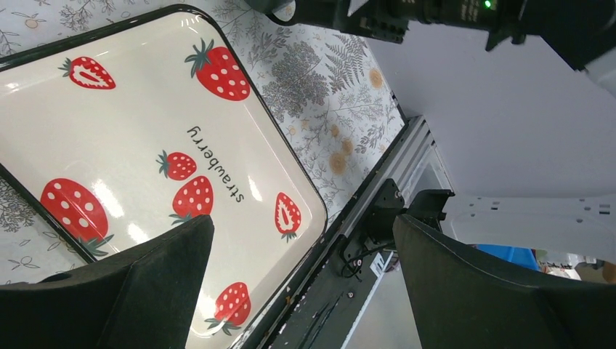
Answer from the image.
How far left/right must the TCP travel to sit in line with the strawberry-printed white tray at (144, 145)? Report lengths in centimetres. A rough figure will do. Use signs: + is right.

-17

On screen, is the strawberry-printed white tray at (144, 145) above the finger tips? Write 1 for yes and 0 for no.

1

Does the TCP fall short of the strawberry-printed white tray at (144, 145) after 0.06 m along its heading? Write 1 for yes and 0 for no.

1

